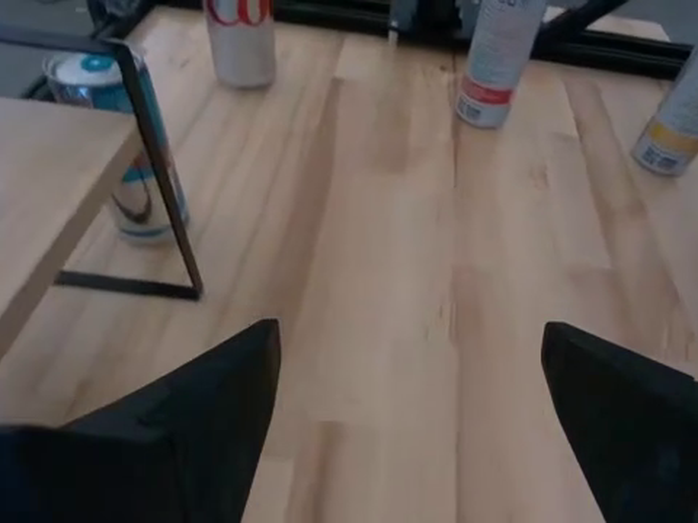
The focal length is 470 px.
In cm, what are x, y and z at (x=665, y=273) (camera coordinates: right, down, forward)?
(26.8, 1.0, 37.8)

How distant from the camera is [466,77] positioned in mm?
474

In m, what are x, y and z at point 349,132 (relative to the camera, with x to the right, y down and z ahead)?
(0.002, -0.129, 0.476)

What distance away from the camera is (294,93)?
514 millimetres

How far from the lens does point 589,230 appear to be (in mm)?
406

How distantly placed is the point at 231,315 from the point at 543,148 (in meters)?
0.355

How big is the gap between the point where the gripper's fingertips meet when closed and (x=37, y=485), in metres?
0.081

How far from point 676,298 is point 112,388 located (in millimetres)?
418

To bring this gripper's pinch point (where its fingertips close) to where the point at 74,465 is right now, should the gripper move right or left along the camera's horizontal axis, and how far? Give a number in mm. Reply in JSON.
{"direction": "left", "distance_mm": 43}

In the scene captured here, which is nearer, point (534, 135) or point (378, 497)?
point (378, 497)

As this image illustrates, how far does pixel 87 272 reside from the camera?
35.0 cm

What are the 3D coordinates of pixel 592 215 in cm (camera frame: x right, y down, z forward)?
(22.5, -4.2, 41.9)

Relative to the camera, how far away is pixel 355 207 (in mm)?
408

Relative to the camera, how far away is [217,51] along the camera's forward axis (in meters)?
0.485

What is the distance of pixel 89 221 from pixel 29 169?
34 millimetres

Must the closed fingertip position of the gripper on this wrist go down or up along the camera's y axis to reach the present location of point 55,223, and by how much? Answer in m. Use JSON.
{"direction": "up", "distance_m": 0.034}

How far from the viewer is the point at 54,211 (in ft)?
0.609

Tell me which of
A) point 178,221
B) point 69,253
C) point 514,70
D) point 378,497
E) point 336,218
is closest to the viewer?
point 69,253

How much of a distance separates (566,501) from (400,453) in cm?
10.0

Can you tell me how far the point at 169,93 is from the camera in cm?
50.0

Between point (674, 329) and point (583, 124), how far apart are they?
0.886 ft

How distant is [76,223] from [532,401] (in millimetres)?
274

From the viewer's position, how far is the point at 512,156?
0.468 m

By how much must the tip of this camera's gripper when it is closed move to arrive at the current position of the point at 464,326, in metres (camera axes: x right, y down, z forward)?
(0.066, 0.027, 0.227)

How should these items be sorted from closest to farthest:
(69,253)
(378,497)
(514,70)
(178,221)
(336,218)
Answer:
(69,253)
(378,497)
(178,221)
(336,218)
(514,70)

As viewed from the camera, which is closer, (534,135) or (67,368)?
(67,368)

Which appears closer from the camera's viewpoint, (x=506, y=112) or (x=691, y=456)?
(x=691, y=456)
